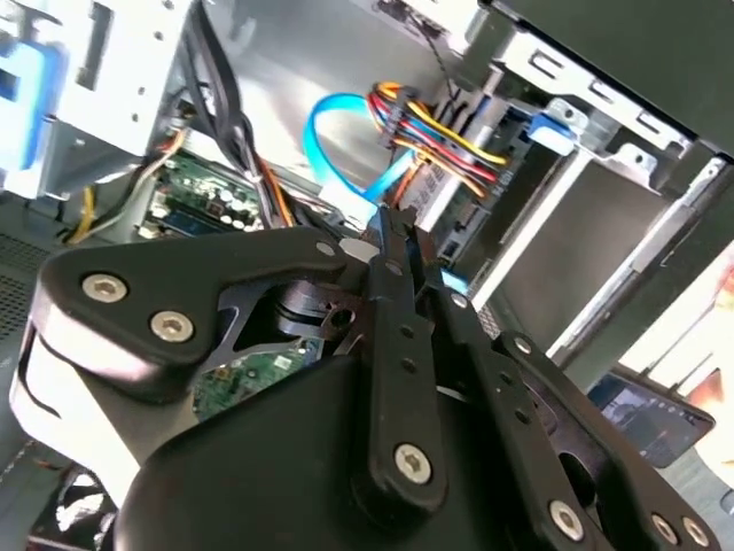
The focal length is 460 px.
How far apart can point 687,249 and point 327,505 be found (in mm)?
181

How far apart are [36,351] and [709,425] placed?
565mm

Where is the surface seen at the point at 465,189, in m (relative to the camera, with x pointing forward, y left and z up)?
(0.194, -0.042, 0.035)

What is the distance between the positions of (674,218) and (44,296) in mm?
205

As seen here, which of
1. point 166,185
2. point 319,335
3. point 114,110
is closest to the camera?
point 319,335

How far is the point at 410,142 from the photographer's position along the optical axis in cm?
17.8

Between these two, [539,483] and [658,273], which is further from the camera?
[658,273]

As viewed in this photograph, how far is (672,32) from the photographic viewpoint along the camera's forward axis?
0.473 feet

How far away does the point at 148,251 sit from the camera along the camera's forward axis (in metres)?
0.083

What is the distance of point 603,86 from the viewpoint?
0.155 meters

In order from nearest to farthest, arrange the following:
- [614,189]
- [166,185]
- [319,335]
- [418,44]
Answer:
[319,335]
[614,189]
[418,44]
[166,185]

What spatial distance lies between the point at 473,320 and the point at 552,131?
9.1cm

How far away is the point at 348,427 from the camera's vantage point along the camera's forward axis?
0.074 meters

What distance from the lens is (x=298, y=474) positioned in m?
0.063

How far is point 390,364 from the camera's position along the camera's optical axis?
0.081 m

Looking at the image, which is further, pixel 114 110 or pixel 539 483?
pixel 114 110

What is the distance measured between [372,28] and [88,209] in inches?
8.84

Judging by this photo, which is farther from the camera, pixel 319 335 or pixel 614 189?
pixel 614 189

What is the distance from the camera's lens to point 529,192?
0.189 metres

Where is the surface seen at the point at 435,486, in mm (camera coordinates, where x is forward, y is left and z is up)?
(62, -10, -29)

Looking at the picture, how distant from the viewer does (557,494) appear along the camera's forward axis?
6.9 cm

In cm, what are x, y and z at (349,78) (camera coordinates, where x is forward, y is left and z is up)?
(30.7, 1.1, 13.2)

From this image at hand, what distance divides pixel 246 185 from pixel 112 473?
27.6cm
